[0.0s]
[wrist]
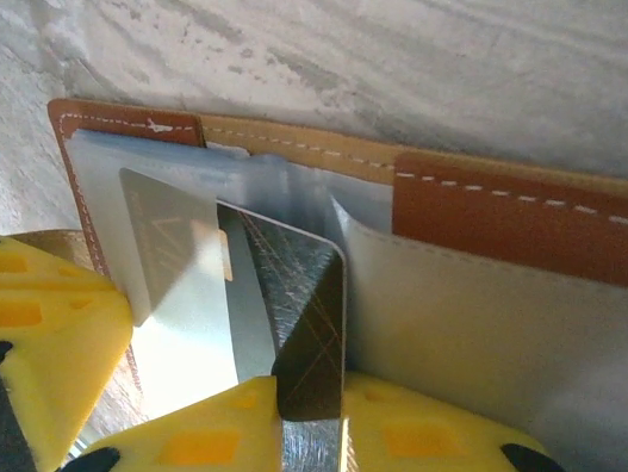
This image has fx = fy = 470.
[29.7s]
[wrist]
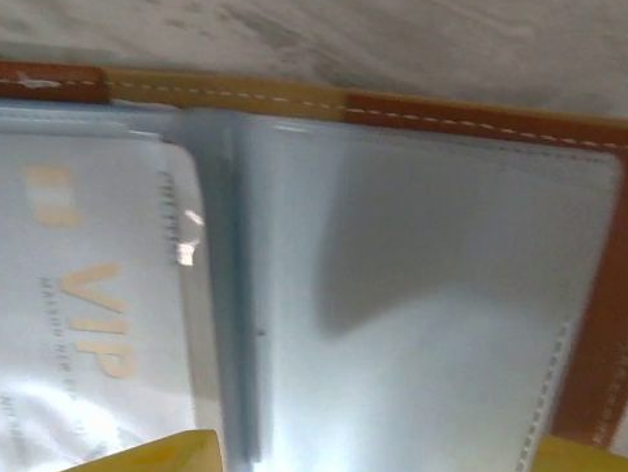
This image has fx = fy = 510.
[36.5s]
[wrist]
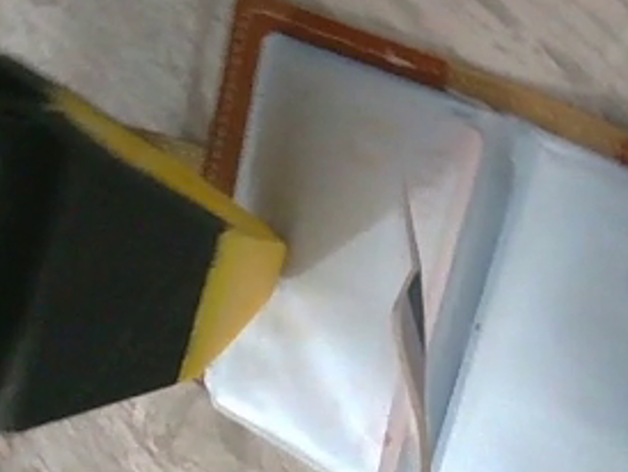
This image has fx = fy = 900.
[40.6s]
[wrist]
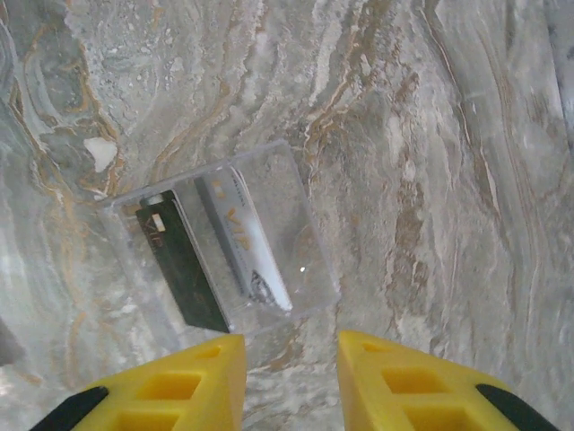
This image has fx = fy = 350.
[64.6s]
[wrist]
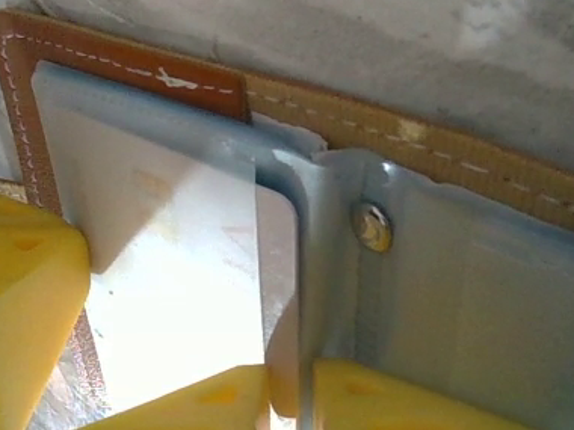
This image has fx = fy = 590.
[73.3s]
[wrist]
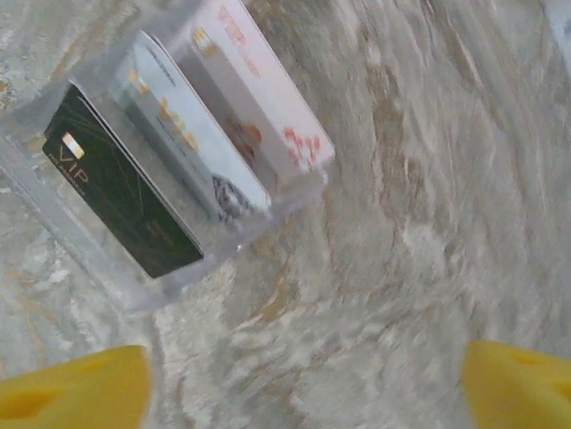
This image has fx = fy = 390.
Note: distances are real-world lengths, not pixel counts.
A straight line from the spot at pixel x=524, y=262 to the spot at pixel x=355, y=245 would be 17.4 centimetres long.
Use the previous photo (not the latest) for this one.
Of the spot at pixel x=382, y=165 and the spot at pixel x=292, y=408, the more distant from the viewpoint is the spot at pixel x=292, y=408.
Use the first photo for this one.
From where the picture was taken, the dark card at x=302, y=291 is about 7.8 centimetres away.
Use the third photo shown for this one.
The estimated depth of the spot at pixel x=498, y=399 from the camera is 18.2 centimetres.
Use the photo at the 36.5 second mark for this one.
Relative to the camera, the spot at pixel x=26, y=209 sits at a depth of 16.4 centimetres.
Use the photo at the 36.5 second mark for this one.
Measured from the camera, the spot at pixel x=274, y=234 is 21.0 centimetres away.
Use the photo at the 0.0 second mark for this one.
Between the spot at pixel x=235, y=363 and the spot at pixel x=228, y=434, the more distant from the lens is the spot at pixel x=235, y=363.
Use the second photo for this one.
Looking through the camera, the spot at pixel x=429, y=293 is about 8.5 centimetres away.
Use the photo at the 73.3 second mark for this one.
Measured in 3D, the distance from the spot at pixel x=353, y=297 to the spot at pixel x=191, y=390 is 11.8 centimetres.
